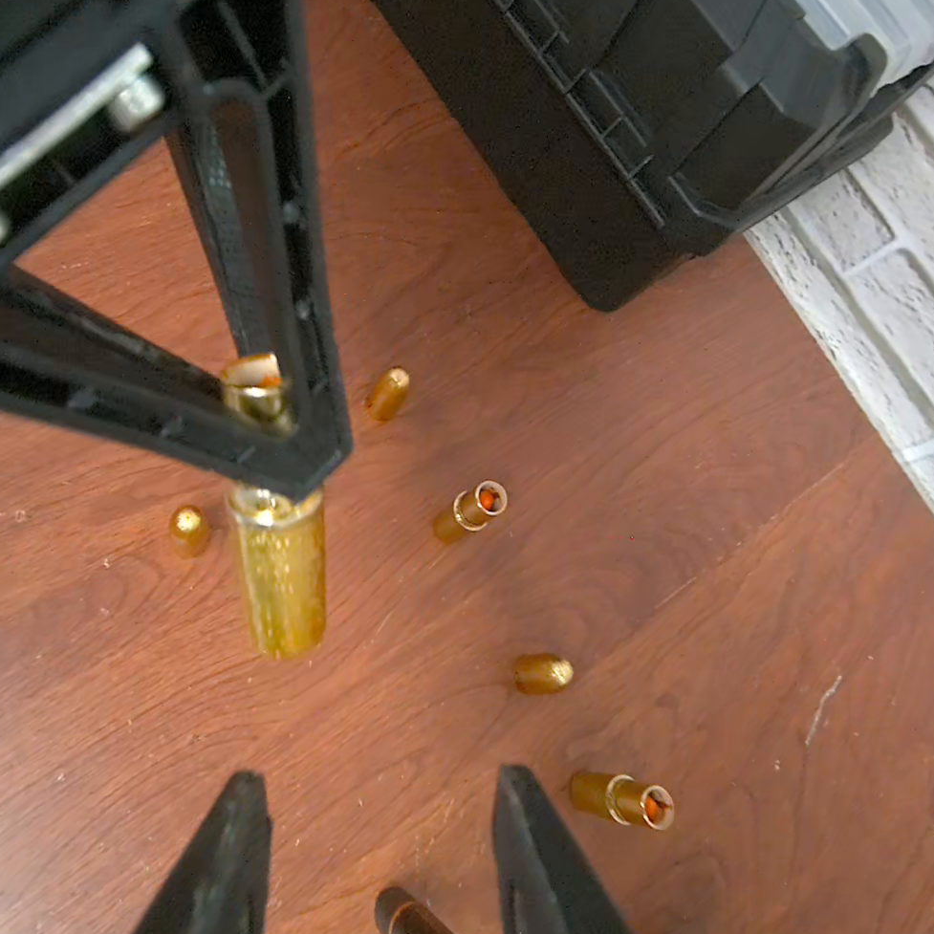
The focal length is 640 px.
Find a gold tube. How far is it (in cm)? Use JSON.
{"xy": [608, 794], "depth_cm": 30.5}
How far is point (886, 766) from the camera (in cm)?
39.2
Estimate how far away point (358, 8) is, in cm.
47.4
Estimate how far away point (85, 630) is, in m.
0.298
